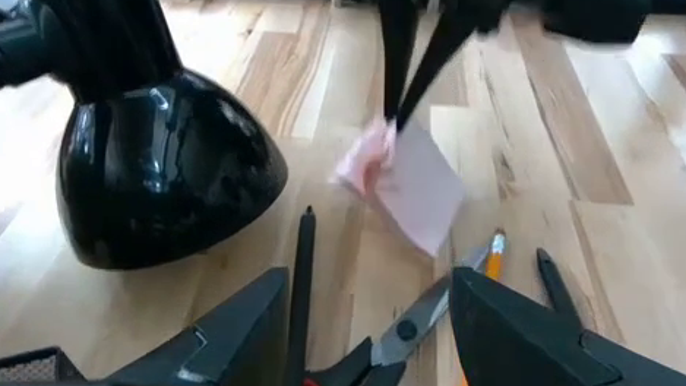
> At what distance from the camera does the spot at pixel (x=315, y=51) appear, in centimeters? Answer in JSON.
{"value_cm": 46.6}
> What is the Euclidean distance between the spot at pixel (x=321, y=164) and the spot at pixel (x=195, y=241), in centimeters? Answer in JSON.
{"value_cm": 12.9}
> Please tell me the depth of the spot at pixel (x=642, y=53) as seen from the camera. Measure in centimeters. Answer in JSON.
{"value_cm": 46.7}
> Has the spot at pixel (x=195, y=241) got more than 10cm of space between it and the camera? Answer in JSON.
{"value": true}
